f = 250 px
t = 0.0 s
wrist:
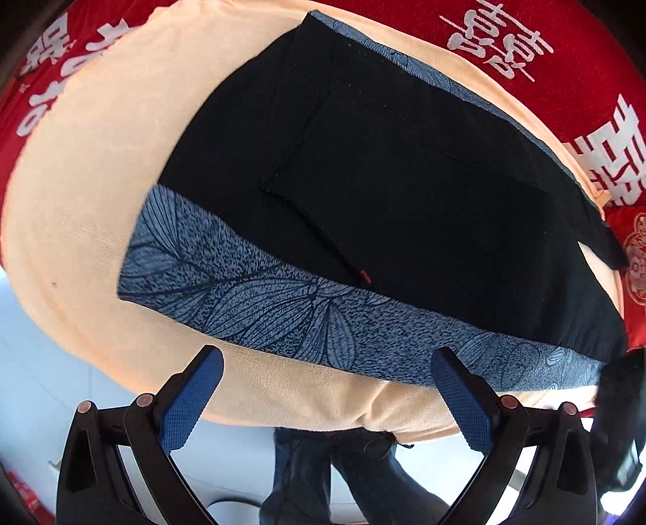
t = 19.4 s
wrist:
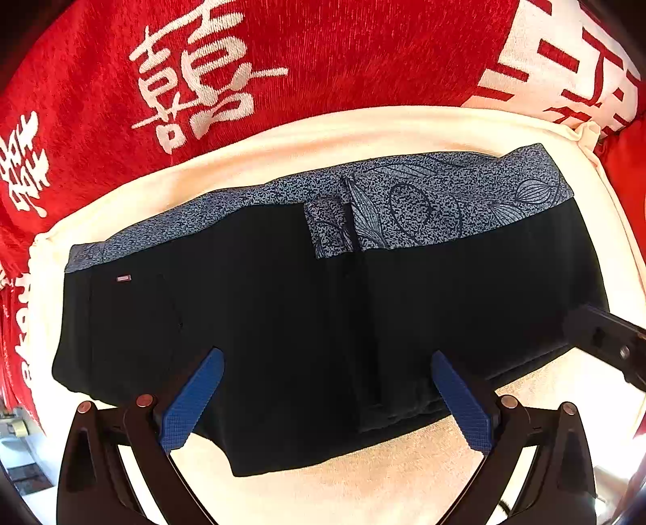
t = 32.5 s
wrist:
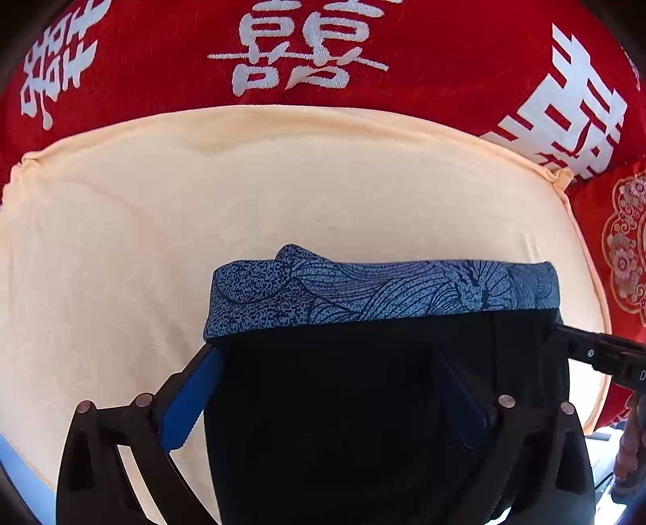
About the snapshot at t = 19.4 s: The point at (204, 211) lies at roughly 20.5 cm from the camera.
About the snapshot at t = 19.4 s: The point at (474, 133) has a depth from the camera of 20.7 cm.
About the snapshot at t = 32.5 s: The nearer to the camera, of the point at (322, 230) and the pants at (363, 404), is the pants at (363, 404).
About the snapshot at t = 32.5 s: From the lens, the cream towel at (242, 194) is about 20.8 cm away.
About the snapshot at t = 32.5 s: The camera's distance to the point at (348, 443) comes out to 10.0 cm.
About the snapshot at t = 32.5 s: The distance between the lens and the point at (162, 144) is 20.5 cm.
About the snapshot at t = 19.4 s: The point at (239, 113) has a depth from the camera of 17.9 cm.
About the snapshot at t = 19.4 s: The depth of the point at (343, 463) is 16.4 cm.
